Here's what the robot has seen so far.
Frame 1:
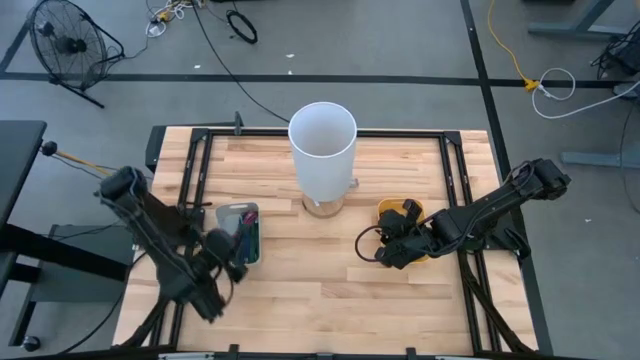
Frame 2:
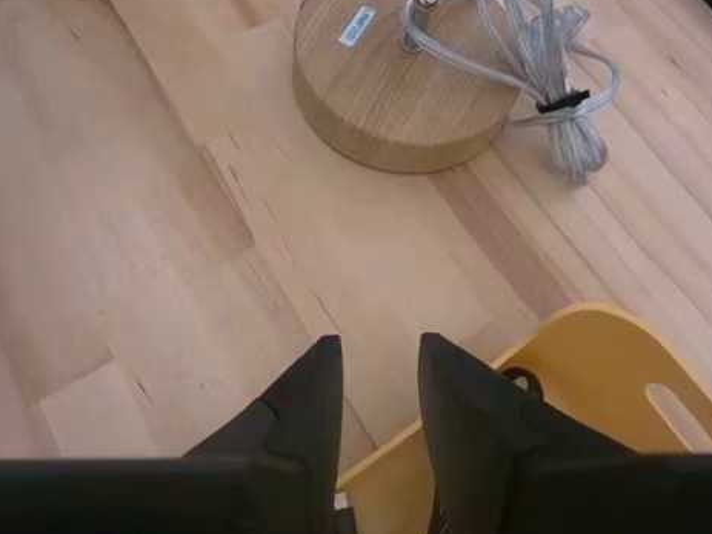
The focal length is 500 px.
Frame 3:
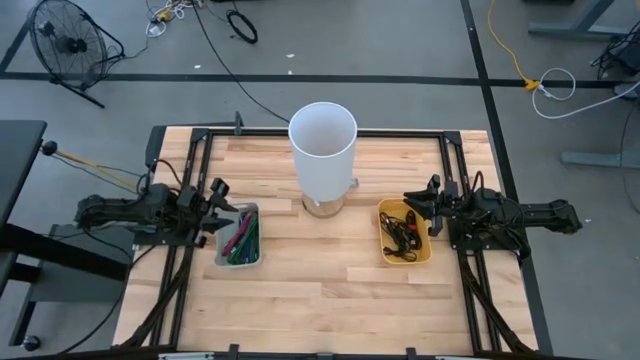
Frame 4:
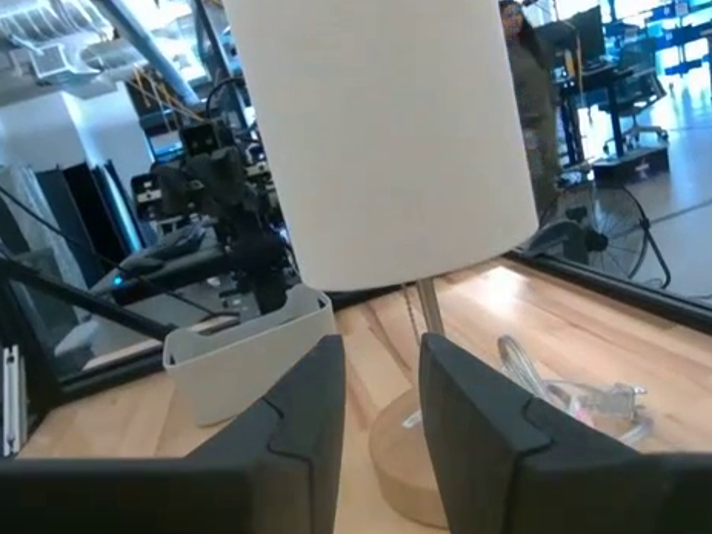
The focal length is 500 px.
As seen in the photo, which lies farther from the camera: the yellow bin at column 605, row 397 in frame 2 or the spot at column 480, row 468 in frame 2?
yellow bin at column 605, row 397 in frame 2
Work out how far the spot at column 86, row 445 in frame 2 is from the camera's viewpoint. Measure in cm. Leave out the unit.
23.7
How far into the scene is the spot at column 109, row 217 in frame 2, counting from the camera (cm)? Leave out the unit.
27.6
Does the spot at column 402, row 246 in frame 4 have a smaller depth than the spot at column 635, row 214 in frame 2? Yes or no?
Yes
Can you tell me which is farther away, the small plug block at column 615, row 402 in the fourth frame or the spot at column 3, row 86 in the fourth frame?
spot at column 3, row 86 in the fourth frame
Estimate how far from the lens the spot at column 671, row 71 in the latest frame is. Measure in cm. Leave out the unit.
418.2
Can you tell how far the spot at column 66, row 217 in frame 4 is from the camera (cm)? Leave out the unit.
414.7
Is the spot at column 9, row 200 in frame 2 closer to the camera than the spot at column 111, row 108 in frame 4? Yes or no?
Yes
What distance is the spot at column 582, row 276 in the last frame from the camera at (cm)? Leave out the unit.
62.6
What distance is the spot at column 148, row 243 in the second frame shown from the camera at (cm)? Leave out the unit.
27.4
